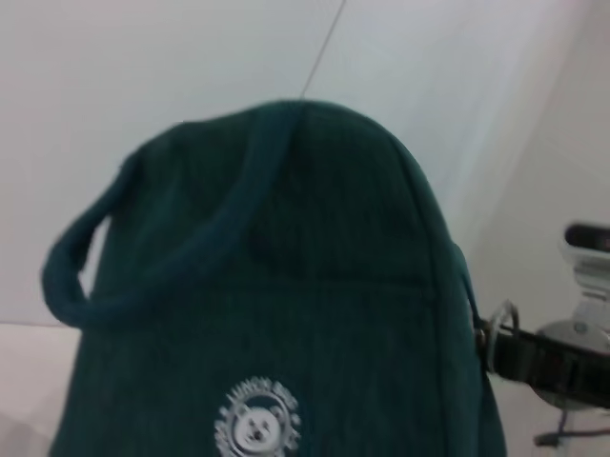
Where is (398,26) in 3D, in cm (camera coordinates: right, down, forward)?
(13.6, -27.9, 79.5)

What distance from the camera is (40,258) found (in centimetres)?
49.5

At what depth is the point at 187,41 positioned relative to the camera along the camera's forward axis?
0.524m

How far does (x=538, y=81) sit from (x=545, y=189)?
26.2 centimetres

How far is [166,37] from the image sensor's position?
505 mm

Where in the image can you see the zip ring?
(500,321)

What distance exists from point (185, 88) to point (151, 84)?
1.56 inches

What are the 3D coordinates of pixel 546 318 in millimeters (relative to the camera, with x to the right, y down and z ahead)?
(578, 205, 1369)

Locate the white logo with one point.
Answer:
(258, 427)

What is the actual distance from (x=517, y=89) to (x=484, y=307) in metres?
0.520

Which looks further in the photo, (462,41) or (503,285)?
(503,285)

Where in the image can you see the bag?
[315, 287]

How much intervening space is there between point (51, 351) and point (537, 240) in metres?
1.220

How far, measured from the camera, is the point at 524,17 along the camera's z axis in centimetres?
115.0

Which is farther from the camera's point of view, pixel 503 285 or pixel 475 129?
pixel 503 285

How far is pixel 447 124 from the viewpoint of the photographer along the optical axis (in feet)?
3.441

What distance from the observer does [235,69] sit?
22.97 inches

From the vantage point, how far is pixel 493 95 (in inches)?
46.21

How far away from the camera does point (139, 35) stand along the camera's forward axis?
1.590 feet
